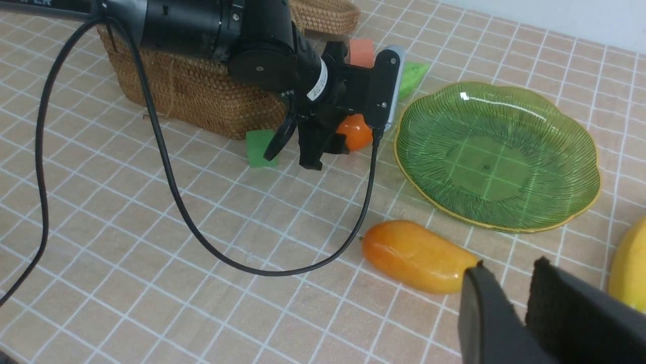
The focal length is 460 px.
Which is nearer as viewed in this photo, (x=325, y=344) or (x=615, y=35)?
(x=325, y=344)

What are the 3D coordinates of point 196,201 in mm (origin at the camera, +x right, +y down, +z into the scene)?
(-172, 15, 575)

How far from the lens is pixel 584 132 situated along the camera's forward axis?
1.960 ft

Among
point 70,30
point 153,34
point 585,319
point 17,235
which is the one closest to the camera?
point 585,319

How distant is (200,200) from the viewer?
1.887ft

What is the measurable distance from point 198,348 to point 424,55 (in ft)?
1.878

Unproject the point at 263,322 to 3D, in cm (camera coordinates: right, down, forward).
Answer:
(-7.2, 13.8, 47.8)

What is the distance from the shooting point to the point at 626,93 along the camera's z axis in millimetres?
710

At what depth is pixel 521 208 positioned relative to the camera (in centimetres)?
56.9

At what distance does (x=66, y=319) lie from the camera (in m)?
0.478

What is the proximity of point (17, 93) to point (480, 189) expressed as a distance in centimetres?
69.5

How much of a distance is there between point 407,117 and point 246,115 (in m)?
0.217

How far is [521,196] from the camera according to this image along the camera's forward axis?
0.581 m

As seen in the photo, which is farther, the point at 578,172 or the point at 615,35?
the point at 615,35

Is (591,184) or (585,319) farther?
(591,184)

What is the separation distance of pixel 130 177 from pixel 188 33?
0.322m

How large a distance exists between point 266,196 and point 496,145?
12.74 inches

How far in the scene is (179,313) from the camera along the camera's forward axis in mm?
483

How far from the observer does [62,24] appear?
32.06 inches

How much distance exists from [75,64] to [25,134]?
0.159 meters

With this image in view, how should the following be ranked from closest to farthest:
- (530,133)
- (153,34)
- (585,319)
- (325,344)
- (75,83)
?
(585,319)
(153,34)
(325,344)
(530,133)
(75,83)

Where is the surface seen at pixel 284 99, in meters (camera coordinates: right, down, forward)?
(-0.046, -0.085, 0.429)

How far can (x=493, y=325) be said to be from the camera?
0.085 metres
